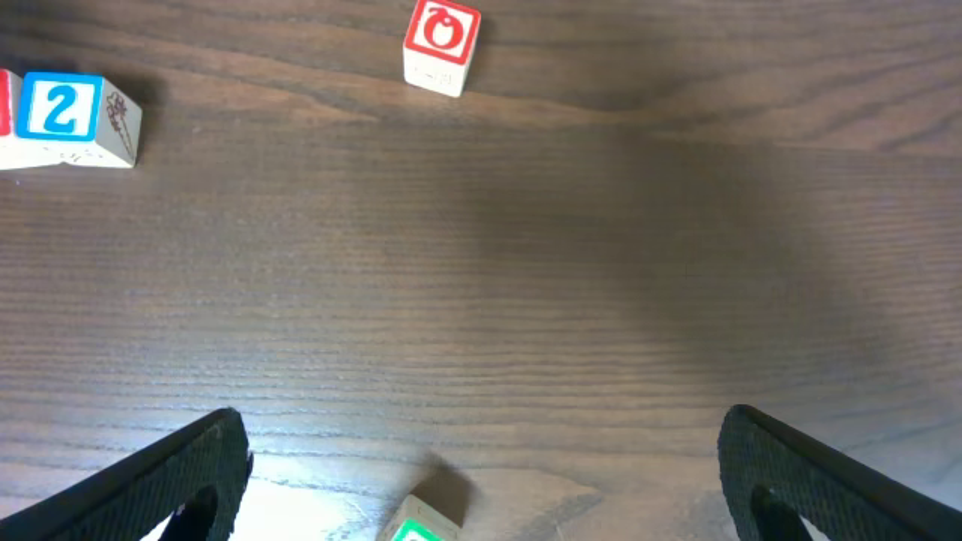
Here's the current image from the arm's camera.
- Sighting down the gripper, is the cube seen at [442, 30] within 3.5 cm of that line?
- No
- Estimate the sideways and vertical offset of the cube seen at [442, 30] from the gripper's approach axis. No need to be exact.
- Left 2 cm, up 8 cm
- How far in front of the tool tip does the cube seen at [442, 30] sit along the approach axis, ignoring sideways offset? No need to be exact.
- ~17 cm
